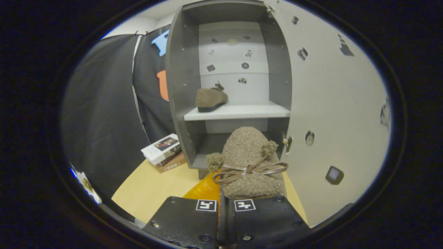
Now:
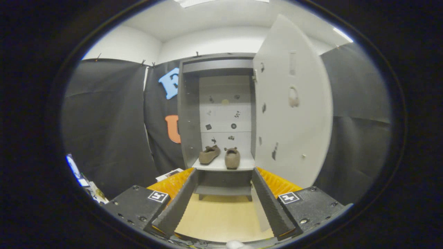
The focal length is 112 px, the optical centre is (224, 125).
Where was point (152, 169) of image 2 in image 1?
[144, 141]
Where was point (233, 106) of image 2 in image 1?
[242, 45]
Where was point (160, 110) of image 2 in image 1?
[151, 69]
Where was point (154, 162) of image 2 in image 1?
[145, 132]
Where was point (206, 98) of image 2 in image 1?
[208, 39]
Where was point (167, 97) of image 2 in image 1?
[160, 54]
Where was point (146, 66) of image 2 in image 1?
[139, 35]
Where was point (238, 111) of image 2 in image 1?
[250, 50]
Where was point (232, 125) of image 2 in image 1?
[243, 64]
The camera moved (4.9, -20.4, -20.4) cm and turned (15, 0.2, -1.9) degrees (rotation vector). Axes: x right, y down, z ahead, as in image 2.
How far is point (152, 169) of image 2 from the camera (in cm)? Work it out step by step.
Match in image 1: (144, 141)
Lens distortion: too large to triangulate
Depth by eye ≈ 94.9 cm
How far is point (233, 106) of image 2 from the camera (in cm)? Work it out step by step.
Match in image 1: (242, 45)
Lens distortion: too large to triangulate
Depth by eye ≈ 74.2 cm
